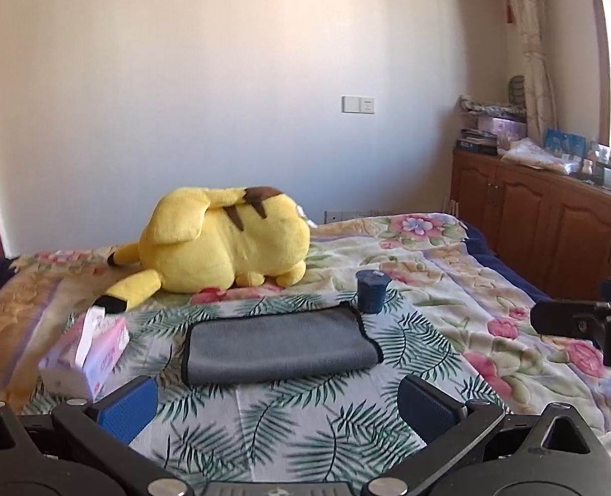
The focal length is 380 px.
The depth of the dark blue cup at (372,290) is 26.1 inches.
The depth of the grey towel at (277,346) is 21.9 inches.
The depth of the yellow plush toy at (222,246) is 30.8 inches.
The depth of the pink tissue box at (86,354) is 17.0 inches.
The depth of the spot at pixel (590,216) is 42.8 inches.
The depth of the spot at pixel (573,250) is 46.6 inches.
